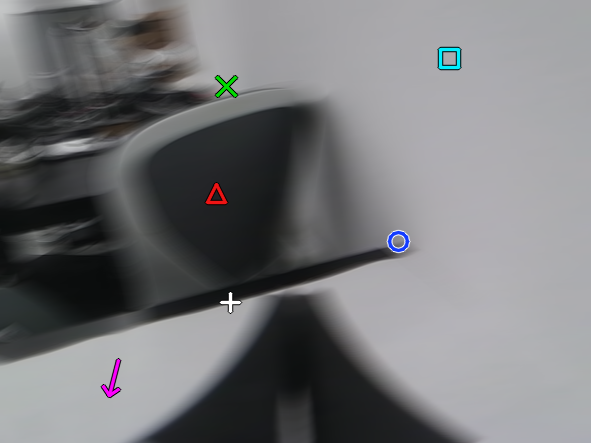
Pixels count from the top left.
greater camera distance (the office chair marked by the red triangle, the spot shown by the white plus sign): The office chair marked by the red triangle.
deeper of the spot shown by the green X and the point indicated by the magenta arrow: The spot shown by the green X.
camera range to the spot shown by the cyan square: 45 cm.
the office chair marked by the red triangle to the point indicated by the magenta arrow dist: 38 cm.
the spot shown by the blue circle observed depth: 63 cm.
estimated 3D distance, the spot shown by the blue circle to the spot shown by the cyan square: 27 cm.
